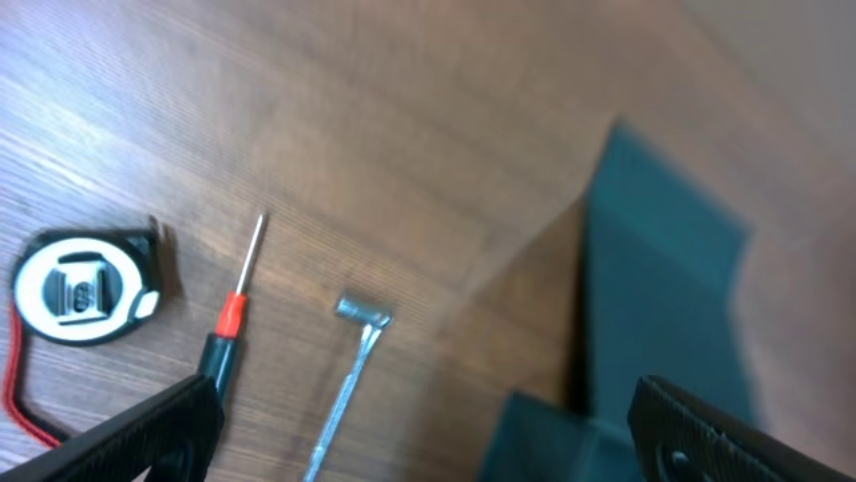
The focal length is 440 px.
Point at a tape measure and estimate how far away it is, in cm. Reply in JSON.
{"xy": [87, 273], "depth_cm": 19.2}
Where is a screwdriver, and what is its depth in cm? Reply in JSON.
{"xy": [221, 342], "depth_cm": 22.6}
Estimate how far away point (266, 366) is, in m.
0.250
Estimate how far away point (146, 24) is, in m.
0.237
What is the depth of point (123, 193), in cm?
22.7
